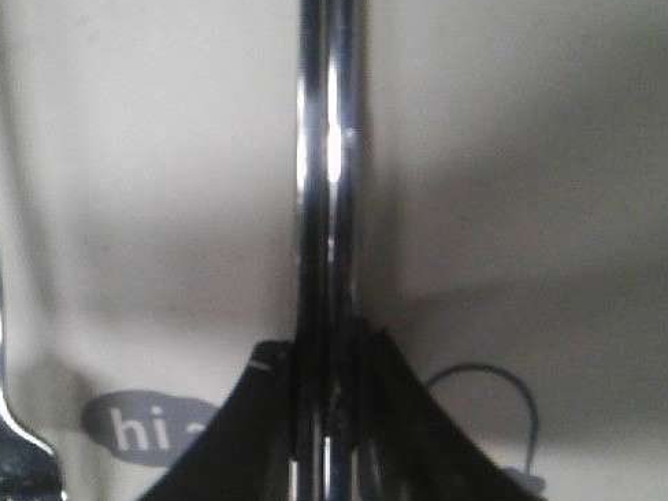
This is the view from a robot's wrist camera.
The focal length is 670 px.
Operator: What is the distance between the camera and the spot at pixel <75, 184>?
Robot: 11.9 centimetres
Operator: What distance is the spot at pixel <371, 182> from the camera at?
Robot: 11.5 centimetres
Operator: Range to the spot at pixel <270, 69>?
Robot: 11.0 centimetres
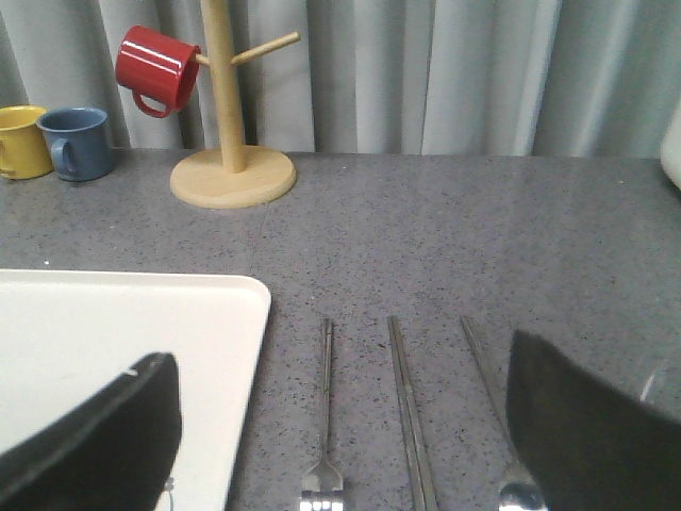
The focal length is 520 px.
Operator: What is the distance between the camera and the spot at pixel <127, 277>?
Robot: 45.6 centimetres
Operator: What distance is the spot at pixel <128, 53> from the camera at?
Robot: 53.7 centimetres
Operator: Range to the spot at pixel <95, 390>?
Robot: 36.8 centimetres
